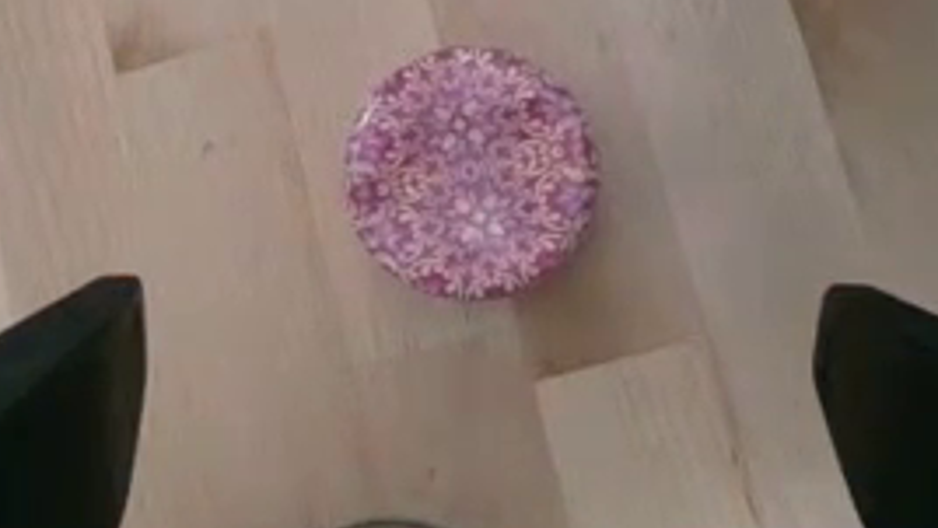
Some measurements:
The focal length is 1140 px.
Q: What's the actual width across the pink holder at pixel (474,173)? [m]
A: 0.06 m.
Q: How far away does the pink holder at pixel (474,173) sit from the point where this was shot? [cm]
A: 27 cm.
